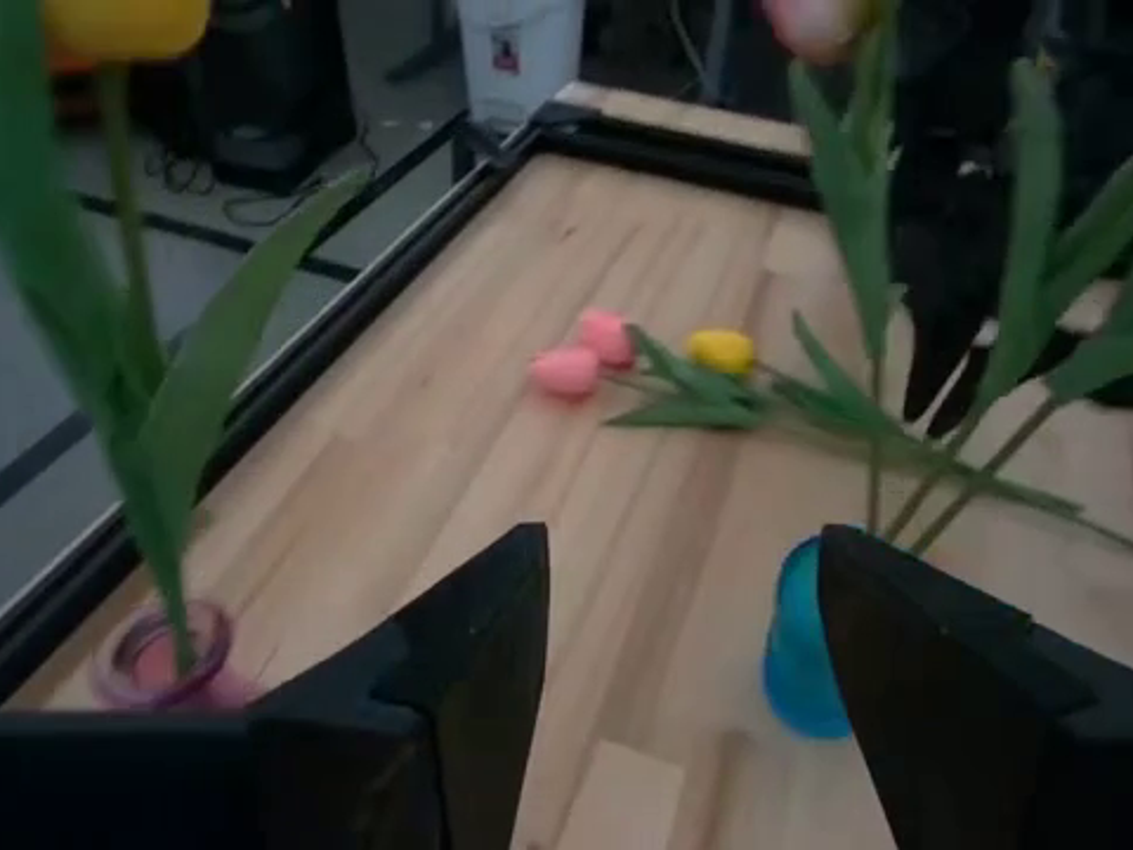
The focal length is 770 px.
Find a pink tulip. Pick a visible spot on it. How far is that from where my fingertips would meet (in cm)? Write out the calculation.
Where the fingertips would meet: pixel (696, 566), depth ≈ 11.0 cm
Pink tulip: pixel (565, 367), depth ≈ 49.7 cm
Forward = object depth - fingertip depth = 49.7 - 11.0 = 38.7 cm
Right of the fingertips ≈ -4.9 cm
Down from the fingertips ≈ -6.1 cm
Total distance = √(forward² + right² + down²) = √(38.7² + (-4.9)² + (-6.1)²) = 39.5 cm
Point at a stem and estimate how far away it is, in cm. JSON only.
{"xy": [947, 515], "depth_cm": 44.5}
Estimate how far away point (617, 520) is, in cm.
43.7
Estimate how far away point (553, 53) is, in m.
2.49
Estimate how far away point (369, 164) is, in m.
2.45
